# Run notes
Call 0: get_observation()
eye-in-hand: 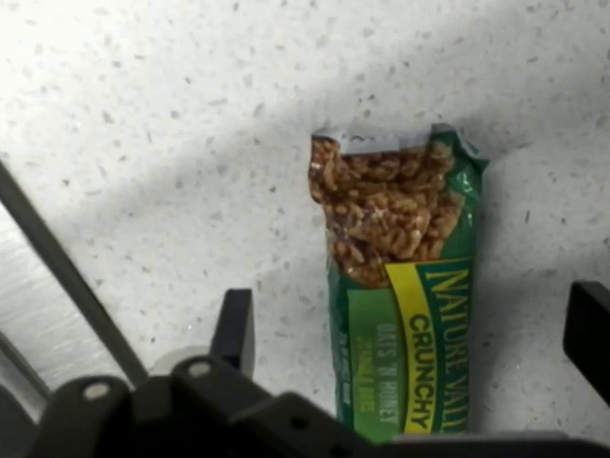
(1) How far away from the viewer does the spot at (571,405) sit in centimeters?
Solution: ~19.3 centimetres
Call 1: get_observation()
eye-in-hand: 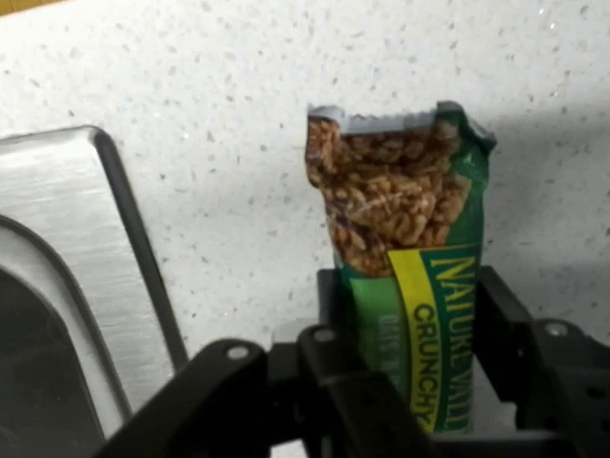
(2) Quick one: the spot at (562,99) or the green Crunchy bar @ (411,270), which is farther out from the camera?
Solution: The spot at (562,99)
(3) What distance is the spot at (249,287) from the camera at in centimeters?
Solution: ~22.8 centimetres
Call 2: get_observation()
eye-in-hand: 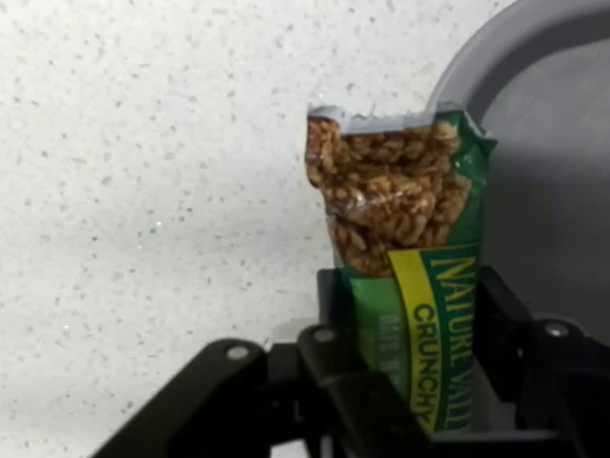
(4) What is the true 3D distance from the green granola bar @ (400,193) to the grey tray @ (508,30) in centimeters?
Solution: ~6.9 centimetres
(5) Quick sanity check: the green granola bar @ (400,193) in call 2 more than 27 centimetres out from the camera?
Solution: No
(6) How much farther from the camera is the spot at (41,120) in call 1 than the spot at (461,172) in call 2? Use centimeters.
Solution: 6.9 centimetres
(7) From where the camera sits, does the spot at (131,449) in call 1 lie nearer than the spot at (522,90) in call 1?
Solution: Yes
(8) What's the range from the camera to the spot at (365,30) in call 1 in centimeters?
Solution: ~19.8 centimetres
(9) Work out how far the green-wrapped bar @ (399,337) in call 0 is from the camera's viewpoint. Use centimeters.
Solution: ~16.0 centimetres
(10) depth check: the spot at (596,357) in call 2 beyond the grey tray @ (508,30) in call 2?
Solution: No
